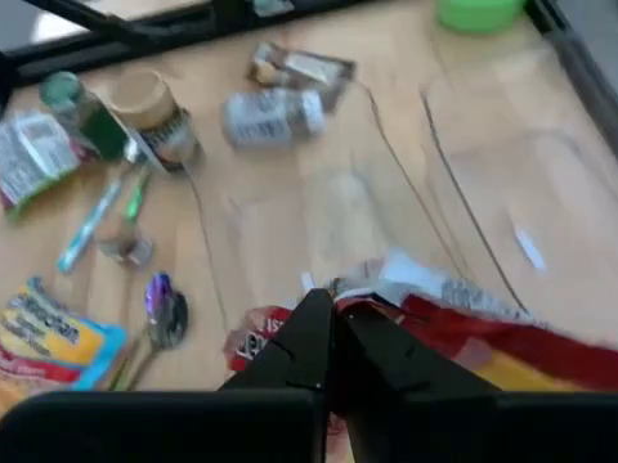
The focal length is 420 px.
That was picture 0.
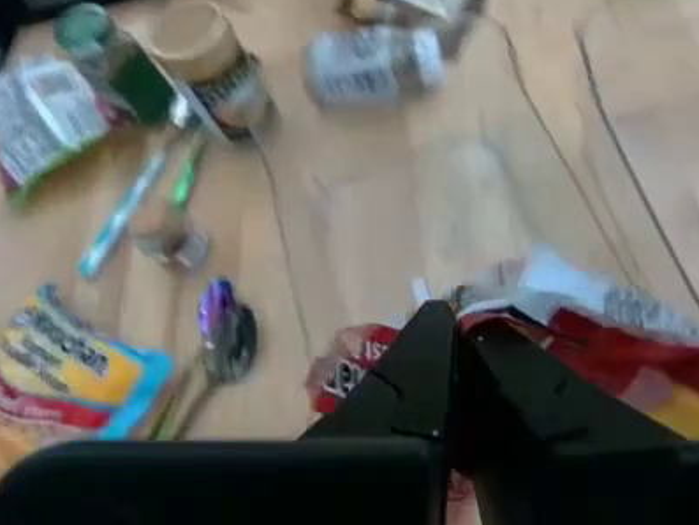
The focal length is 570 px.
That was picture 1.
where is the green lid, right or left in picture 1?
Left
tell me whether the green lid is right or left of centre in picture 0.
Left
